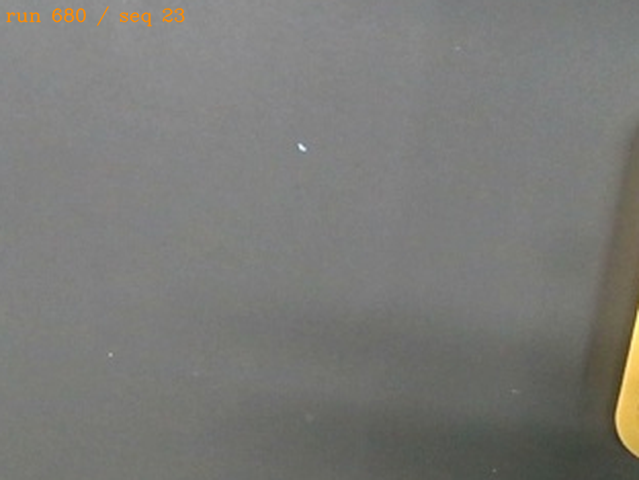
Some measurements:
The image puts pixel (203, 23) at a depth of 56.0 centimeters.
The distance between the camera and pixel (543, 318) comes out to 60.3 centimeters.
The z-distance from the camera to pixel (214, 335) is 59.7 centimeters.
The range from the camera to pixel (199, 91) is 56.8 centimeters.
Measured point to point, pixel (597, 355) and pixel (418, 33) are 27.1 centimeters apart.
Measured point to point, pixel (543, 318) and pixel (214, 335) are 24.5 centimeters apart.
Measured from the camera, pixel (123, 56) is 56.2 centimeters away.
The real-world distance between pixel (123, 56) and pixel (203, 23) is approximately 6.2 centimeters.
